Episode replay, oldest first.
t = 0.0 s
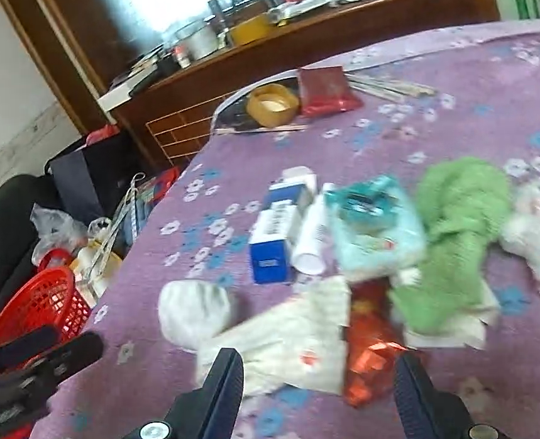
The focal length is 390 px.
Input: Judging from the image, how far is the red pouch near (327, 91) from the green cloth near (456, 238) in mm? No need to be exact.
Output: 404
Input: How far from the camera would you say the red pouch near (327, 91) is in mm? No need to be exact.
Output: 547
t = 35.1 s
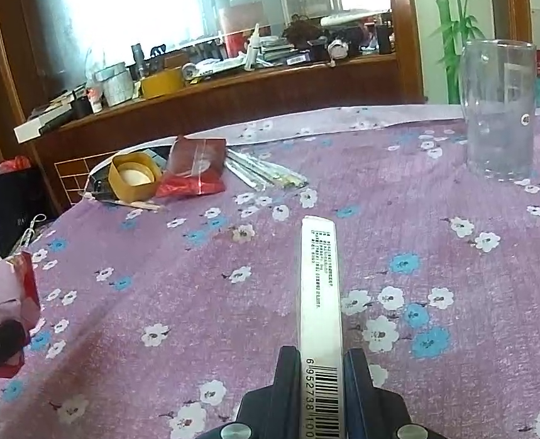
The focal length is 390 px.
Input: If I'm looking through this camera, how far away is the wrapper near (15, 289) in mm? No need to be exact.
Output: 190
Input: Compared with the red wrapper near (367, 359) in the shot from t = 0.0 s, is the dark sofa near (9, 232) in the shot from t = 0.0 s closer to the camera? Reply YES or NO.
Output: NO
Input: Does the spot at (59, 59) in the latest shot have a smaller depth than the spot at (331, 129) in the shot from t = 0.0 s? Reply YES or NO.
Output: NO
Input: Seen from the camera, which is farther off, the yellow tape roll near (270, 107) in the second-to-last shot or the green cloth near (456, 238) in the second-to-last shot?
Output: yellow tape roll
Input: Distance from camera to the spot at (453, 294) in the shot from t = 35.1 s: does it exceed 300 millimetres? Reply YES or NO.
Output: NO
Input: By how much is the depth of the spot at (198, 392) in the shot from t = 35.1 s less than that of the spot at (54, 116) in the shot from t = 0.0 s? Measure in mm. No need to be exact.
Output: 1361
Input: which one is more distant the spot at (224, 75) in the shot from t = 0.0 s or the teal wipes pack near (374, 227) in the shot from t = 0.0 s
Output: spot at (224, 75) in the shot from t = 0.0 s
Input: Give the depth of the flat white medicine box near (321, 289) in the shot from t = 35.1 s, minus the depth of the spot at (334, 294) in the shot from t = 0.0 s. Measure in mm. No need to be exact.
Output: -92
